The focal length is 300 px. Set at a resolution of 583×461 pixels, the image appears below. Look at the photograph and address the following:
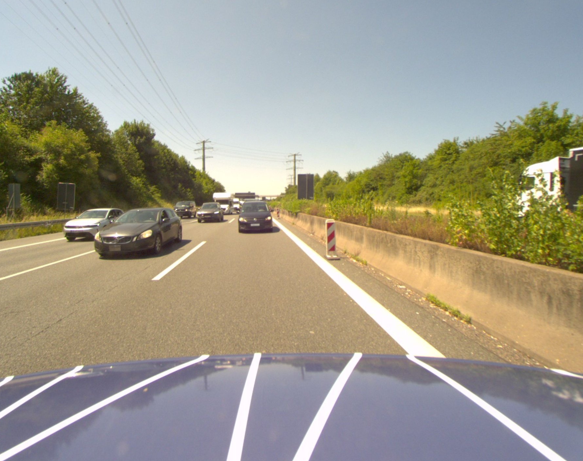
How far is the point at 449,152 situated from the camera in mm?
46612

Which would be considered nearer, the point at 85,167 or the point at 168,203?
the point at 85,167

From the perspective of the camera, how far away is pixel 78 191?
24169mm

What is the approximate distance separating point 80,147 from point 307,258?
26.2m

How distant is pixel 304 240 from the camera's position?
12604mm

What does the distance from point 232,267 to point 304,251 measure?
2845 mm

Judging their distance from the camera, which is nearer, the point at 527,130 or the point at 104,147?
the point at 104,147

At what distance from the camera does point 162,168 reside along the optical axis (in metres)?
61.9

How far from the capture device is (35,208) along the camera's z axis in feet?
68.3

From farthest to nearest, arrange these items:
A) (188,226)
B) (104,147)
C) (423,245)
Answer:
(104,147) > (188,226) > (423,245)

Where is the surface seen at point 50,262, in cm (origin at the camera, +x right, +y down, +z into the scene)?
(-737, 99, 833)

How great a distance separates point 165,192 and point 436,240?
203 feet

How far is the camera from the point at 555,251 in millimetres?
3256

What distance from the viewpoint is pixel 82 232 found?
12.1 m

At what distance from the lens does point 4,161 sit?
20322mm

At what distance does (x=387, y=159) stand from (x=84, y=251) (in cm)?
6531

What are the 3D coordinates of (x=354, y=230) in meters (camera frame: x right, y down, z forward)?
(1.68, -0.04, 8.61)

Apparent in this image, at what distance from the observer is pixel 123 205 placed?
1416 inches

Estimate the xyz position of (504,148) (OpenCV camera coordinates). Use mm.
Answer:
(23536, -9381, 35746)

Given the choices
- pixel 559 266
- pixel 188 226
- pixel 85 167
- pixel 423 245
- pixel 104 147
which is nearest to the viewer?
pixel 559 266

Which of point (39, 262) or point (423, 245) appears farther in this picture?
point (39, 262)

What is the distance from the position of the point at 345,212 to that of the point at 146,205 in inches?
1488

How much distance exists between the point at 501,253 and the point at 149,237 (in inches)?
322
